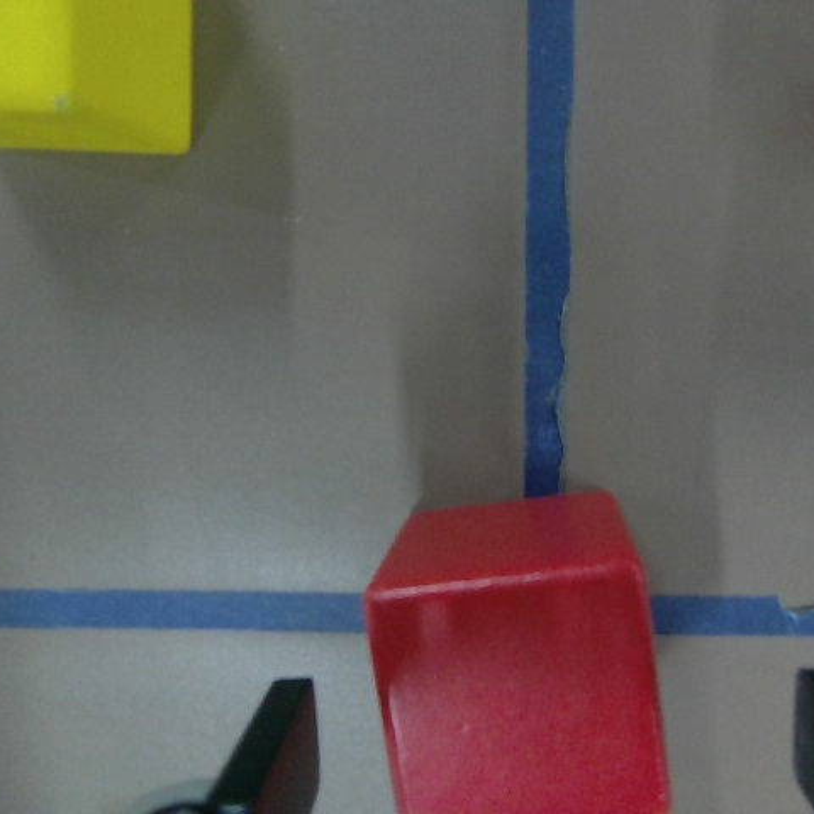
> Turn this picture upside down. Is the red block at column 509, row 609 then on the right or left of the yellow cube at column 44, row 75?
left
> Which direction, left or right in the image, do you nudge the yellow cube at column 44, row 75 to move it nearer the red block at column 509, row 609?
right
